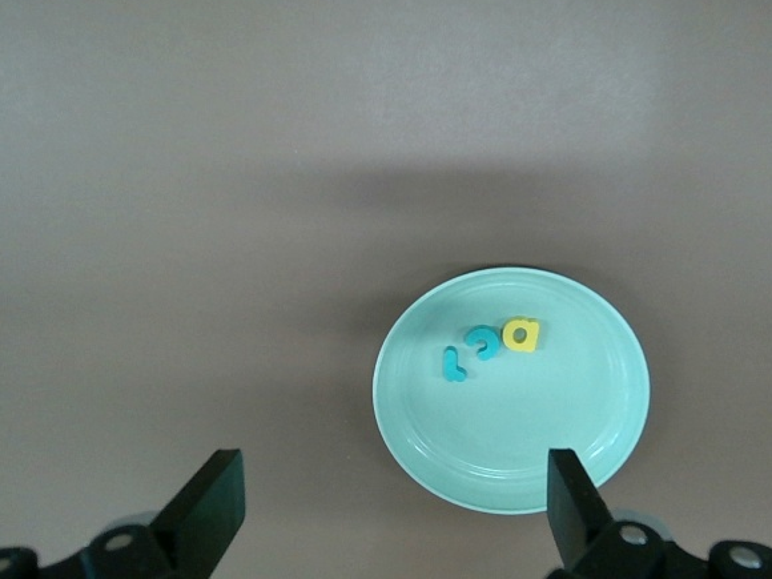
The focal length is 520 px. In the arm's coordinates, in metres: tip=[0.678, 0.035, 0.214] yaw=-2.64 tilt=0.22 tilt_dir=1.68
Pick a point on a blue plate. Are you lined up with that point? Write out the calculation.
Blue plate: pixel (474, 438)
Going straight down, the gripper lands at: (440, 264)
Error right in the image ~ 0.026 m
Error up in the image ~ -0.138 m
Image right, in the arm's axes = (cos(yaw), sin(yaw)) = (cos(-2.64), sin(-2.64)) = (-0.877, -0.481)
Image up, in the arm's axes = (-sin(yaw), cos(yaw)) = (0.481, -0.877)
Move = error right * image right + error up * image up = 0.026 * (-0.877, -0.481) + (-0.138) * (0.481, -0.877) = (-0.089, 0.109) m
New position = tip + move = (0.678, 0.035) + (-0.089, 0.109) = (0.589, 0.144) m
Distance to move = sqrt((-0.089)**2 + 0.109**2) = 0.141 m
Lined up (within 0.02 m)? 0.141 >= 0.02, so no
